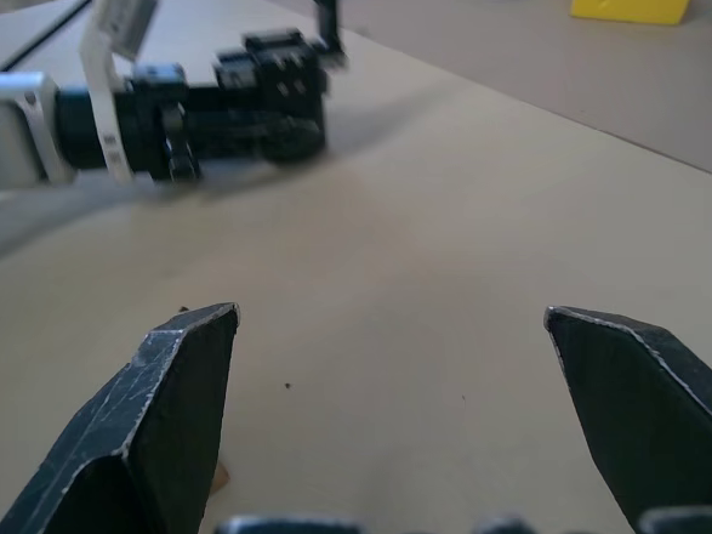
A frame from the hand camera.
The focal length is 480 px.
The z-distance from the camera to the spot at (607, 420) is 3.2 in.
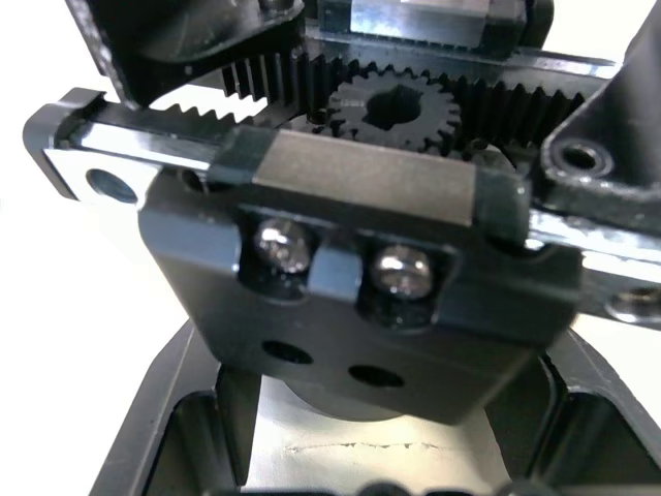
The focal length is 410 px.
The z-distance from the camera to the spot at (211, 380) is 2.4 in.
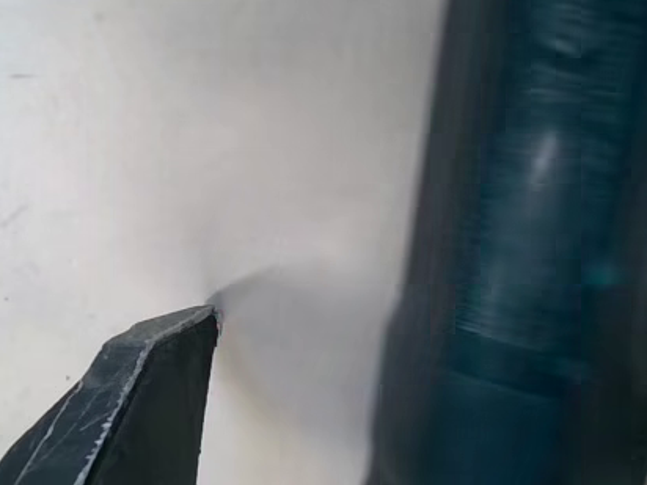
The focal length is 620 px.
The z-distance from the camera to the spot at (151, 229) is 4.0 in.
